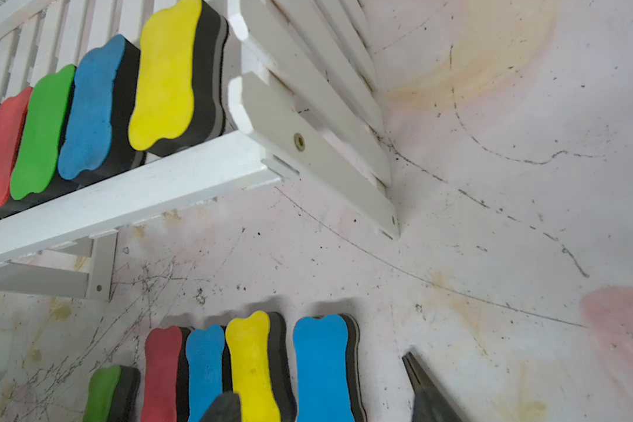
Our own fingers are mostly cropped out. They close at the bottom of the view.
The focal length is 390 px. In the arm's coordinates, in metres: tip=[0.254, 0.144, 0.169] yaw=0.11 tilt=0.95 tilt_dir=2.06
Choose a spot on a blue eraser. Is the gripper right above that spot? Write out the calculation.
Blue eraser: pixel (325, 338)
Where the gripper would land: (449, 386)
Error right in the image ~ -0.068 m
Error up in the image ~ 0.024 m
Image right, in the arm's axes = (cos(yaw), sin(yaw)) = (cos(0.11), sin(0.11)) = (0.994, 0.110)
Image up, in the arm's axes = (-sin(yaw), cos(yaw)) = (-0.110, 0.994)
Move = error right * image right + error up * image up = -0.068 * (0.994, 0.110) + 0.024 * (-0.110, 0.994) = (-0.070, 0.016) m
New position = tip + move = (0.254, 0.144) + (-0.070, 0.016) = (0.184, 0.160) m
Length of the move = sqrt((-0.070)**2 + 0.016**2) = 0.072 m
Lined up (within 0.02 m)? 0.072 >= 0.02, so no
